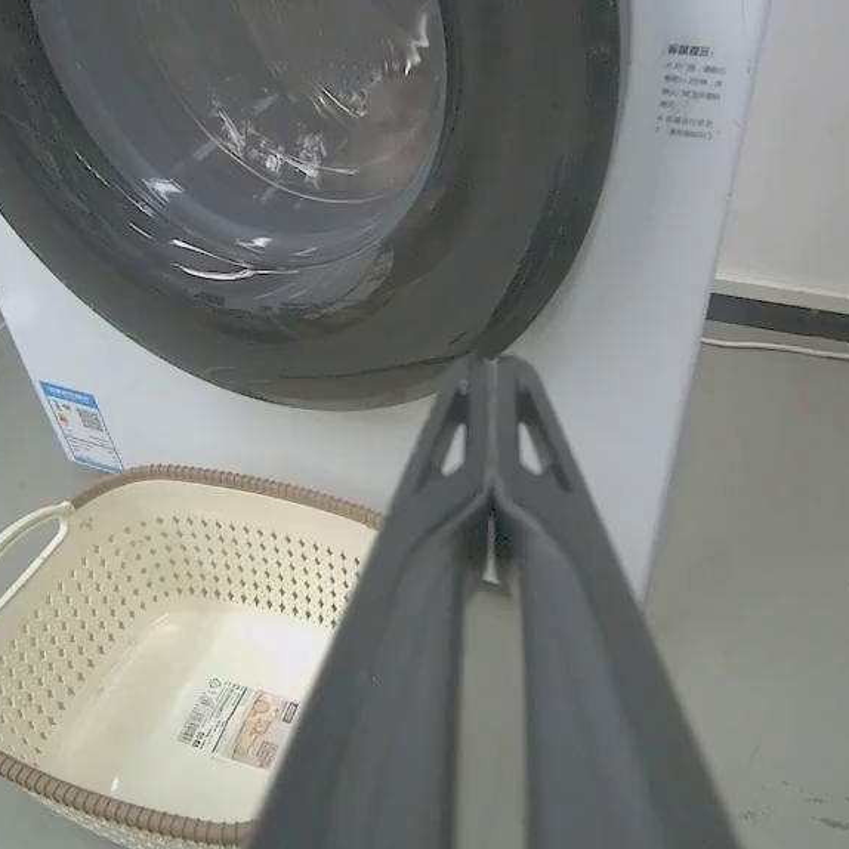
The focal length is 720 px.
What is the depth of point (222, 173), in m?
0.544
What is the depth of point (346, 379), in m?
0.483
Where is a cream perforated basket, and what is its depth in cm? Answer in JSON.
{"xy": [119, 685], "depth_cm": 58.8}
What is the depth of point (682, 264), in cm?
41.1
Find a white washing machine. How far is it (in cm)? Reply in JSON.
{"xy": [330, 52], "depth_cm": 45.2}
